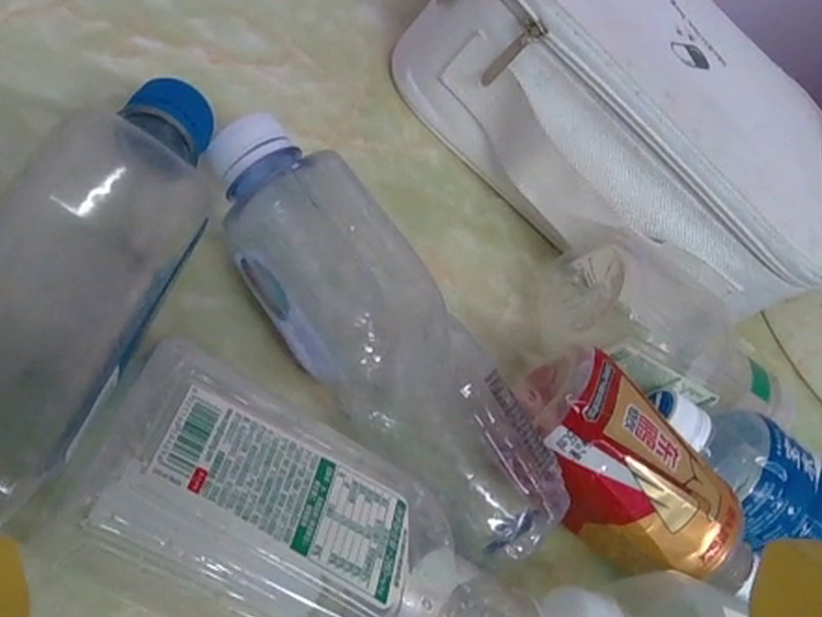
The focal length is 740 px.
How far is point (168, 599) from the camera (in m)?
0.175
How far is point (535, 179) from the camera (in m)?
0.365
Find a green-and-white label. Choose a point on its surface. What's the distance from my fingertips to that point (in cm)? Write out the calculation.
Where the fingertips would meet: pixel (386, 530), depth ≈ 9.5 cm
Green-and-white label: pixel (343, 521), depth ≈ 18.9 cm
Ahead = object depth - fingertip depth = 18.9 - 9.5 = 9.4 cm
Right of the fingertips ≈ -1.0 cm
Down from the fingertips ≈ 2.7 cm
Straight-line distance = √(ahead² + right² + down²) = √(9.4² + (-1.0)² + 2.7²) = 9.8 cm
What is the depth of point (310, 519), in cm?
18.4
